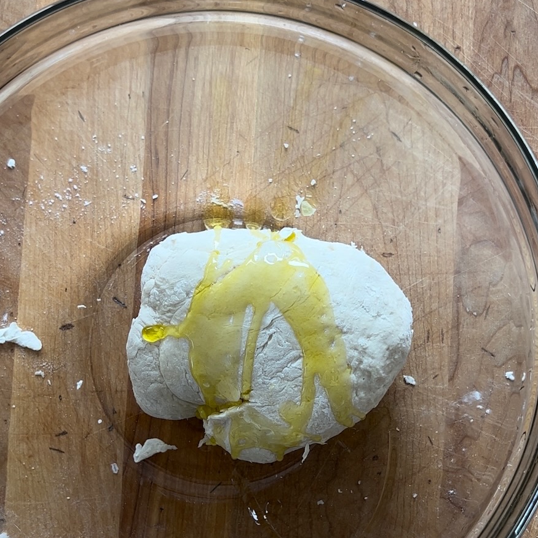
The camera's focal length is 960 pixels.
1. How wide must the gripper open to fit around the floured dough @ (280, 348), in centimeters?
11.6 centimetres
